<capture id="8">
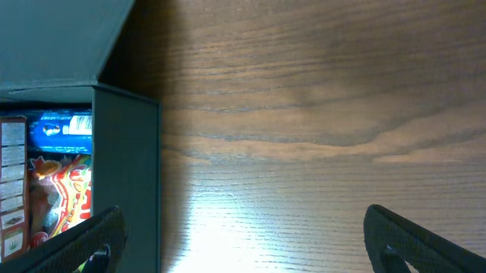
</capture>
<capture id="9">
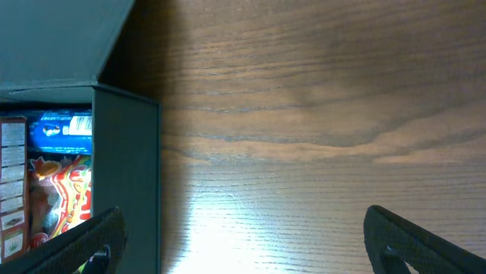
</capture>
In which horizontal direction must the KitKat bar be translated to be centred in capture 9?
right

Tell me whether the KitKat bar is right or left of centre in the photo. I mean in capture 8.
left

